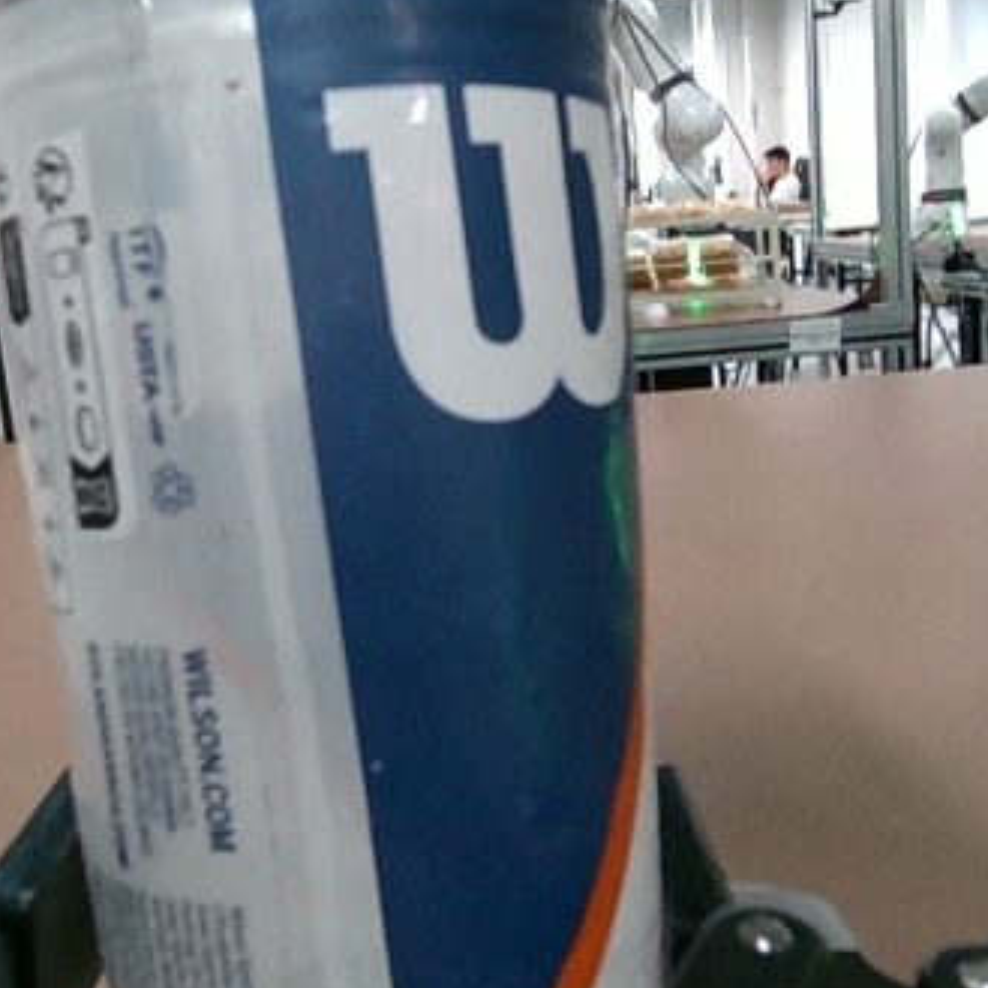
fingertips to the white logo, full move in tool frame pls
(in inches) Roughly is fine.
1 in to the right, 3 in up and 2 in back to get there.
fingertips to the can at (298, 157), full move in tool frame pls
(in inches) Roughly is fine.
0 in to the left, 4 in up and 2 in back to get there.
